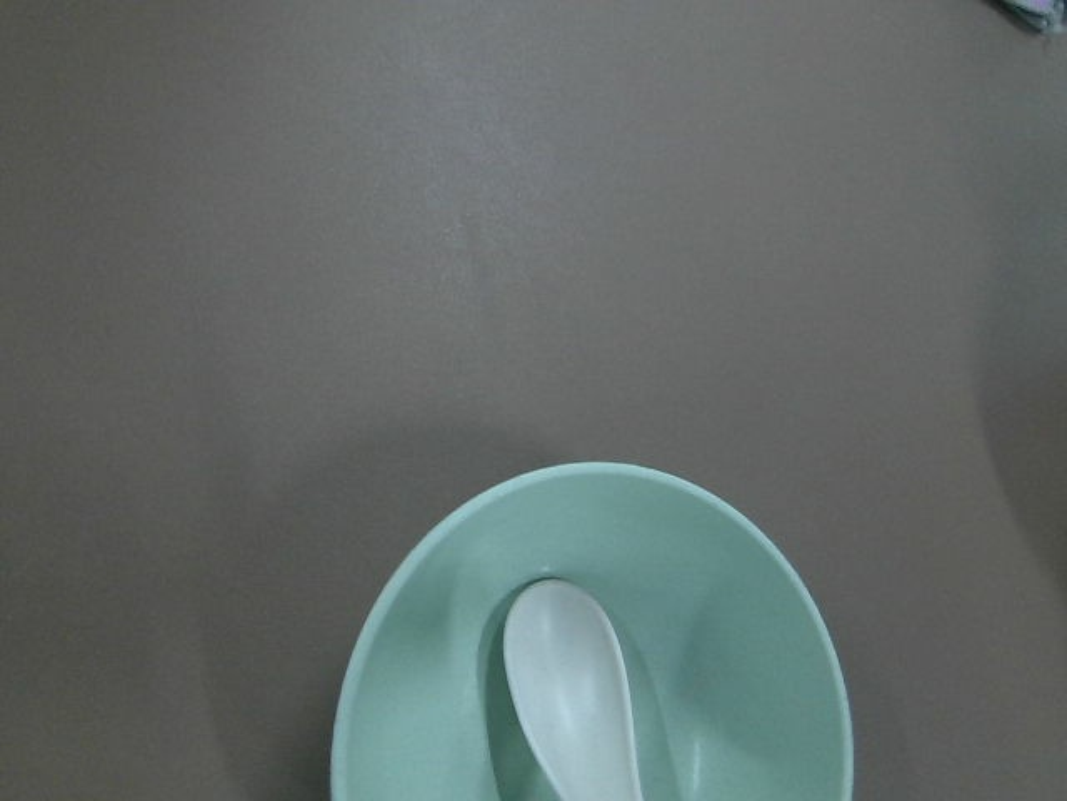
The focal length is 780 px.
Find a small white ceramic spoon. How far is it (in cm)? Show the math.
Pixel: (564, 666)
Endpoints: (516, 705), (627, 683)
Size in the image = √((627 - 516)² + (705 - 683)²) = 113 px
Physical size ≈ 3.4 cm
Depth = focal length · physical size / size in the image = 780 · 3.4 / 113 = 23.5 cm
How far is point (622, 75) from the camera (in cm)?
31.7
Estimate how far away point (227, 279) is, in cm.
24.2
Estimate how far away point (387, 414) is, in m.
0.25
